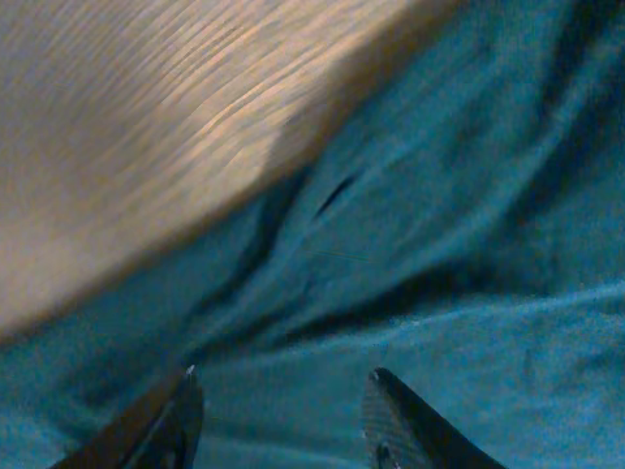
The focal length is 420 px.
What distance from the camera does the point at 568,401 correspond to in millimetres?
198

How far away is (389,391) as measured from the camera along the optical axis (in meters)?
0.08

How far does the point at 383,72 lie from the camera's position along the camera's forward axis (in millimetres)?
150

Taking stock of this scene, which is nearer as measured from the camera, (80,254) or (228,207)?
(228,207)

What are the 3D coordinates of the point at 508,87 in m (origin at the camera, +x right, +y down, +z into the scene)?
(0.065, -0.049, 0.146)

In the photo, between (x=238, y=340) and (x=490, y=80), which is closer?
(x=490, y=80)

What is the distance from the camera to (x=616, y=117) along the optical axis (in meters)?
0.14

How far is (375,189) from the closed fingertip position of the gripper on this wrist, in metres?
0.10

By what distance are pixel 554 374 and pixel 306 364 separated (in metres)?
0.11

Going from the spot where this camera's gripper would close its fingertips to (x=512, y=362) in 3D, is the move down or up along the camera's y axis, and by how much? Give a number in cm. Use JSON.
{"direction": "down", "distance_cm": 2.2}

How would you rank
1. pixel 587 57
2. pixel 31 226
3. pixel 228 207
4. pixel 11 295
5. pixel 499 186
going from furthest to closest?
1. pixel 11 295
2. pixel 31 226
3. pixel 228 207
4. pixel 499 186
5. pixel 587 57

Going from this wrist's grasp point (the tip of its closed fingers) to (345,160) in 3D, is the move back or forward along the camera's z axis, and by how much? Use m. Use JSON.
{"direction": "forward", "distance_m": 0.071}

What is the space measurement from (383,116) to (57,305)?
20.1cm

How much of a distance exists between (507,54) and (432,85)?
0.079 ft

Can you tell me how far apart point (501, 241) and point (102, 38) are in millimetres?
175

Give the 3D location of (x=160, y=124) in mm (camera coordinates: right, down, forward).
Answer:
(-63, -46, 171)

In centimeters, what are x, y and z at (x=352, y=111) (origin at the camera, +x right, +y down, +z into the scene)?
(1.4, -4.5, 15.7)

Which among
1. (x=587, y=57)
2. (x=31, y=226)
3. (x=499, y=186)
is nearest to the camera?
(x=587, y=57)

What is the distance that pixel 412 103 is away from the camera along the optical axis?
153mm

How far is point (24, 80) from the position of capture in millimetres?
171

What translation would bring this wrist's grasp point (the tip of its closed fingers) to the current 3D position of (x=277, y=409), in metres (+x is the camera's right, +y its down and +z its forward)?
(-0.012, 0.062, 0.137)

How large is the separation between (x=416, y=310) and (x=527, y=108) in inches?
3.59

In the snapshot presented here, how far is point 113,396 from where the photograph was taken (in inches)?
9.92

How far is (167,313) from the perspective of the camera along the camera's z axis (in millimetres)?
215

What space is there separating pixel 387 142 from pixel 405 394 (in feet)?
0.34

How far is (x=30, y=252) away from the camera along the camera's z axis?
213 mm

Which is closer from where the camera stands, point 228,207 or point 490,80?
point 490,80
